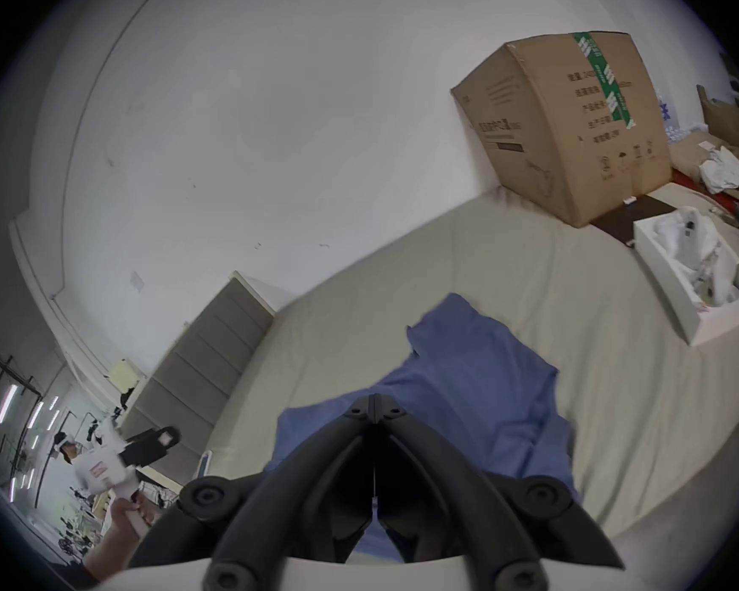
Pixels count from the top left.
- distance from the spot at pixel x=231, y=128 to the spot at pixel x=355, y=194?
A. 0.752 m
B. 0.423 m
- A. 0.752 m
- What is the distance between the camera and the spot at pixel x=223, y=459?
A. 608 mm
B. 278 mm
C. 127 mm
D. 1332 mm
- A. 608 mm
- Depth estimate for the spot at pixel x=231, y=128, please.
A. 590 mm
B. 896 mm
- B. 896 mm
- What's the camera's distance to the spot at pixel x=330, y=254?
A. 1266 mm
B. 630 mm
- A. 1266 mm
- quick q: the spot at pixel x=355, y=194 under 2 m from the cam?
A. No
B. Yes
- B. Yes
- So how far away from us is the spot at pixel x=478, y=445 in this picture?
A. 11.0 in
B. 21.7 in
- A. 11.0 in
